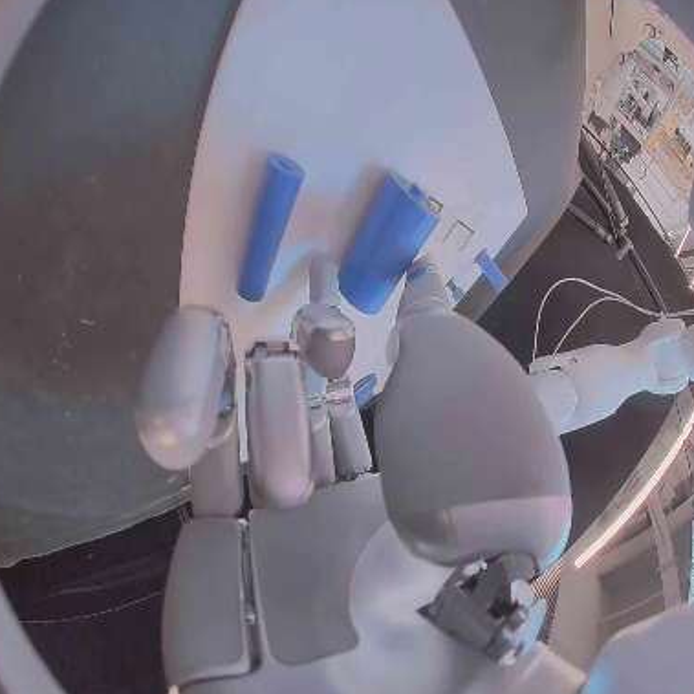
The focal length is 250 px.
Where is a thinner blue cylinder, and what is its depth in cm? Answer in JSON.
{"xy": [282, 178], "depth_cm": 7.3}
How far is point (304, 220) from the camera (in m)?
0.11
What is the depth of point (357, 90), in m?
0.08
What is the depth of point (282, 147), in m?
0.08
